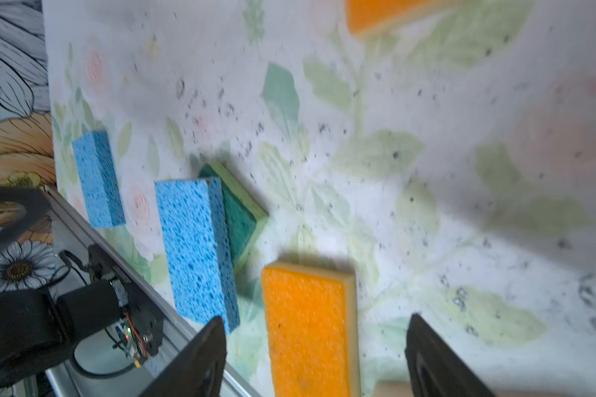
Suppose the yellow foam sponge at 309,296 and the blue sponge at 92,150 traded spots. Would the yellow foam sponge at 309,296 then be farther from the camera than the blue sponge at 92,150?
yes
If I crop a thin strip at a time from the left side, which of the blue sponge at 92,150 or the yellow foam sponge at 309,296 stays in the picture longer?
the yellow foam sponge
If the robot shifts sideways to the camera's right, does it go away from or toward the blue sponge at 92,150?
away from
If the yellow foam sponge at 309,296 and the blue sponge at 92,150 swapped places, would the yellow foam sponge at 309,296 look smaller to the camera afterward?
yes
